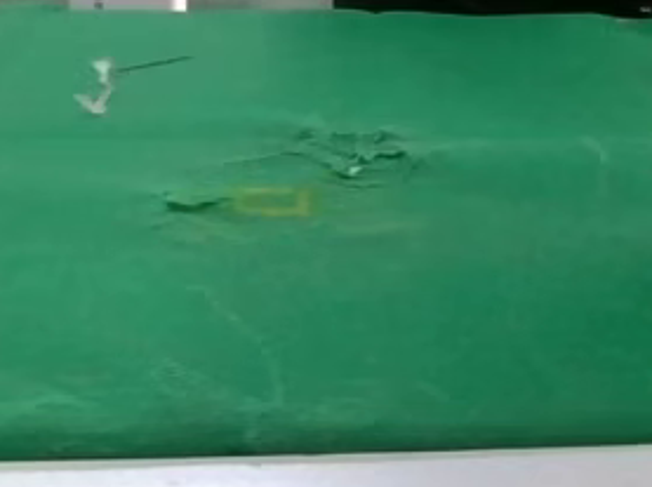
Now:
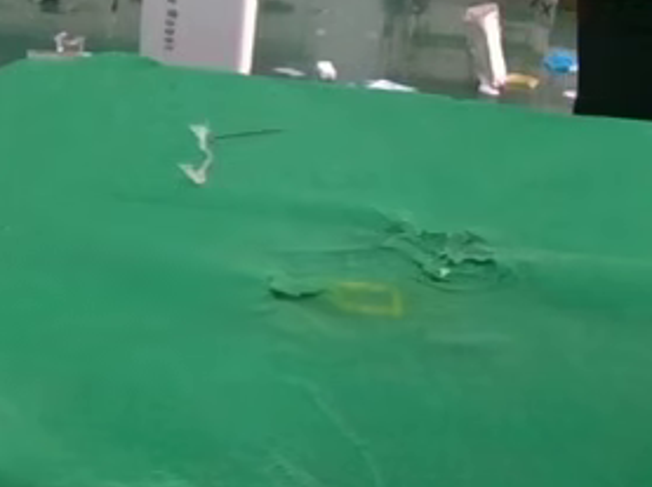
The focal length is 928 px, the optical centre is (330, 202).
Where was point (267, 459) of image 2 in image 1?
[156, 365]
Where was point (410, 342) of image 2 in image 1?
[316, 238]
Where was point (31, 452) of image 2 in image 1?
out of view
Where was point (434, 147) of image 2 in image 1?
[348, 57]
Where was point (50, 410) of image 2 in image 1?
out of view
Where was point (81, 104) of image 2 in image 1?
out of view
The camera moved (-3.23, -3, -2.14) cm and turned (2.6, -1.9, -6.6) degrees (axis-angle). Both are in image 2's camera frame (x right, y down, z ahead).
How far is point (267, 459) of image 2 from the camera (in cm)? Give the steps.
Match in image 1: (156, 365)
Lens distortion: small
Without the rotation = (156, 365) rotated by (-2.6, 1.9, 6.6) degrees = (166, 388)
Shift in x = 166 - 267 = -101 px
Pixels from centre = 166 - 330 = -164 px
Depth = (focal length · move right - pixels from centre · move ahead) / shift = (928 · (-3.23) - (-164) · (-2.14)) / (-101) = (-2997.44 - 350.96) / (-101) = -3348.4 / (-101) = 33.2 cm
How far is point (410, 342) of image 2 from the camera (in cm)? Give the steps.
Match in image 1: (316, 238)
Lens distortion: small
Without the rotation = (316, 238) rotated by (-2.6, 1.9, 6.6) degrees = (340, 280)
Shift in x = 340 - 410 = -70 px
Pixels from centre = 340 - 330 = 10 px
Depth = (focal length · move right - pixels from centre · move ahead) / shift = (928 · (-3.23) - 10 · (-2.14)) / (-70) = (-2997.44 - (-21.4)) / (-70) = -2976.04 / (-70) = 42.5 cm
